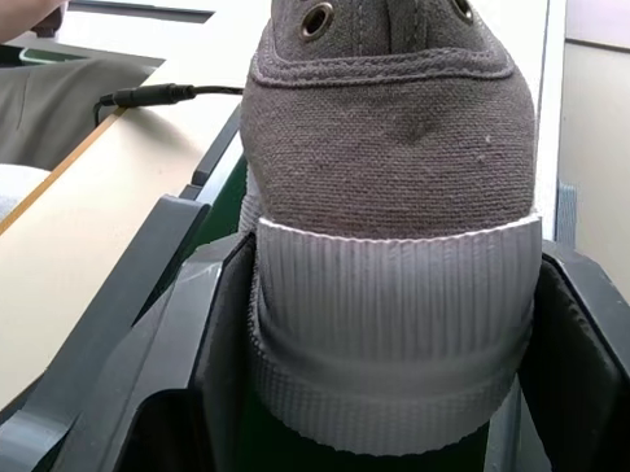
Is the grey sneaker near (389, 132) more than 200 millimeters from where the picture was taken? Return a boolean.
false

Is pixel (100, 337) more than 60 millimeters from where the picture was taken? Return a boolean.
true

Is pixel (332, 222) more than 40 millimeters from where the picture was taken? Return a boolean.
true

Is pixel (344, 147) more than 50 millimeters from where the picture was taken? Return a boolean.
true

Is pixel (564, 279) more than 31 millimeters from where the picture was taken? Return a boolean.
true

